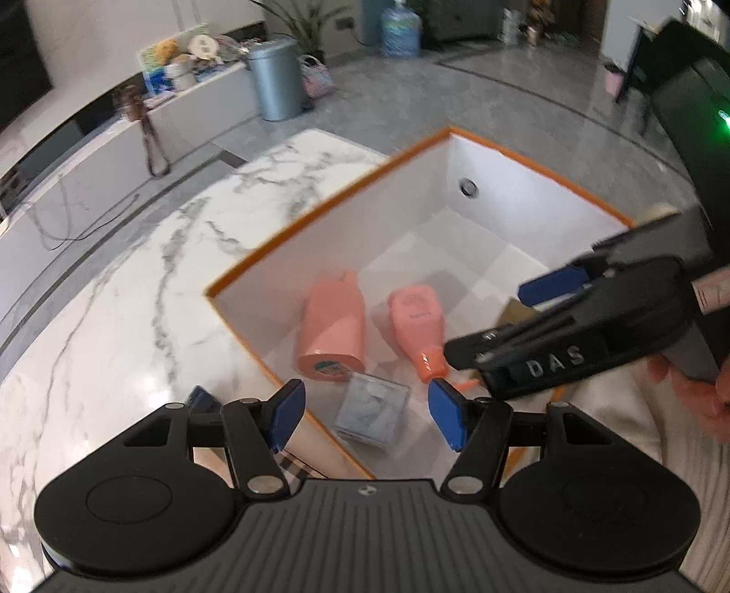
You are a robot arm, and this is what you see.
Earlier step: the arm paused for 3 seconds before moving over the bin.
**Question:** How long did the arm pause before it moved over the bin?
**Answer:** 3 seconds

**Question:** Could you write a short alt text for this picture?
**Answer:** A black robotic gripper hovers over an open bin holding a few small items on a marble-patterned table.

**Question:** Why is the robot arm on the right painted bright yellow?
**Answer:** It isn't yellow; it's black.

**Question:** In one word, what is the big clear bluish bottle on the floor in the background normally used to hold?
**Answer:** Water

**Question:** Identify whichever of the point at x=398, y=256 and the point at x=181, y=446 lies farther from the camera.
**Answer:** point at x=398, y=256

